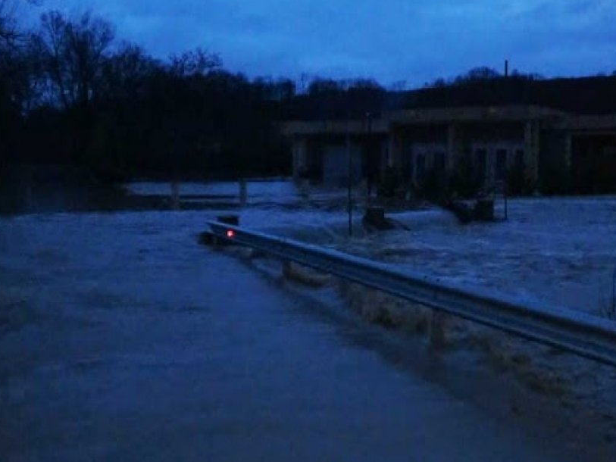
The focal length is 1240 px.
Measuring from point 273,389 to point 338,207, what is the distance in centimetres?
2991

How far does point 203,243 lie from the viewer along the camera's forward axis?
2306cm

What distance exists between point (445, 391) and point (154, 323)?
14.4ft

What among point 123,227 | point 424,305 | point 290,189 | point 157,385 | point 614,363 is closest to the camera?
point 614,363

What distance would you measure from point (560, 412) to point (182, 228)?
784 inches

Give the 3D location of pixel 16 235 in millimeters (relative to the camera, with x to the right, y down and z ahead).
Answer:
(-6198, 89, 26327)

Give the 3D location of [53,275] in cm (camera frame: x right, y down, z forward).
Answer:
(-366, 64, 1783)

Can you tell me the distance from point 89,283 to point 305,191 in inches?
1449

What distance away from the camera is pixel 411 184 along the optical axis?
163 feet

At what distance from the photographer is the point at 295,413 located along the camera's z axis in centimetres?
844

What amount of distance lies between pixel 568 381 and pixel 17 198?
40398mm

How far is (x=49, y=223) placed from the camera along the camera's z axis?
30218mm

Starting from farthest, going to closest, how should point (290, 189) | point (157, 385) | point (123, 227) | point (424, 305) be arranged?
point (290, 189)
point (123, 227)
point (424, 305)
point (157, 385)

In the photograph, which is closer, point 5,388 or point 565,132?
point 5,388

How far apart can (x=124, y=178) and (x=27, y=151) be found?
394 inches

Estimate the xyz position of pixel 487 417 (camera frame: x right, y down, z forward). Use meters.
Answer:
(1.20, 1.24, 8.26)

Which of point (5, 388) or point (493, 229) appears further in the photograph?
point (493, 229)

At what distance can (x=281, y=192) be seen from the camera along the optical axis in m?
55.3

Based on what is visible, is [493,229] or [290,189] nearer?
[493,229]

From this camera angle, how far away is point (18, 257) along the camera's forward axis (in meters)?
20.7

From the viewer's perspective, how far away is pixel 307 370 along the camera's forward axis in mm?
10067

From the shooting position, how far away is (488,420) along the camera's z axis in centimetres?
816

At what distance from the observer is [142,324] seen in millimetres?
12696
